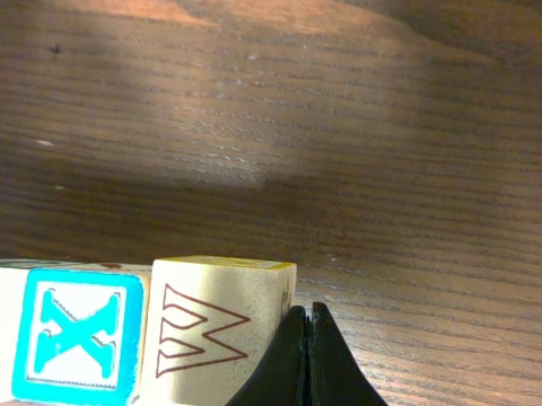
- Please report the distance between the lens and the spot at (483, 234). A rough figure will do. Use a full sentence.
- The depth of the spot at (483, 234) is 12 centimetres.
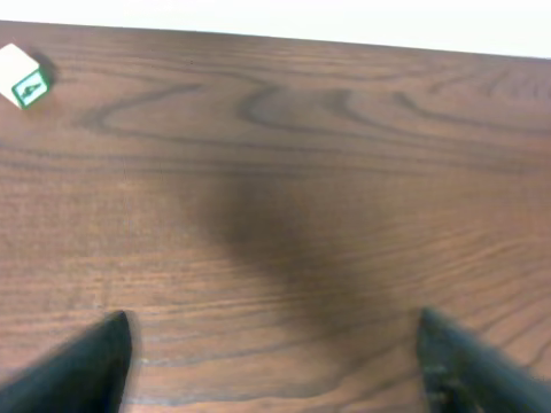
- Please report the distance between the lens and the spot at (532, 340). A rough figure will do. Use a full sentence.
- The depth of the spot at (532, 340) is 33 centimetres.
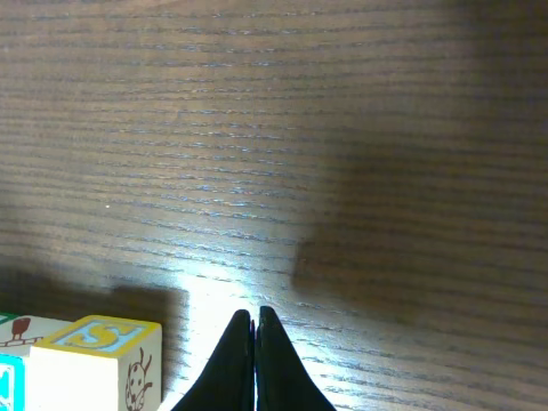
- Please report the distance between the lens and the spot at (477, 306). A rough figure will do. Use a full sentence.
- The depth of the spot at (477, 306) is 11 centimetres.
